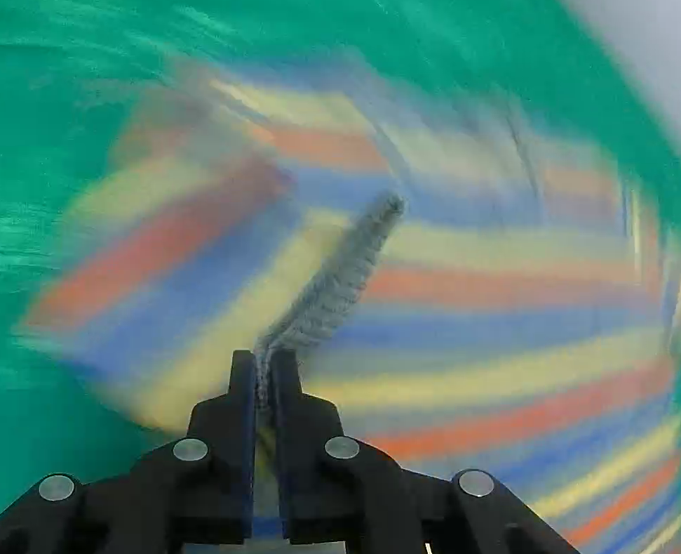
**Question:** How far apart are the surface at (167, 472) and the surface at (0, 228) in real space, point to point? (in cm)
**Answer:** 16

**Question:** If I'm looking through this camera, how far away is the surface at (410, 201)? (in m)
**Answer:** 0.26

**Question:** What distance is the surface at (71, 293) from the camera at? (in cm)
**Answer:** 16

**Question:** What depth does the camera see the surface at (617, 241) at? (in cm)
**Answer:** 34

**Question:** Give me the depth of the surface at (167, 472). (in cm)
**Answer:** 7

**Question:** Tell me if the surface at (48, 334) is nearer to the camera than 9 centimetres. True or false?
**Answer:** False.

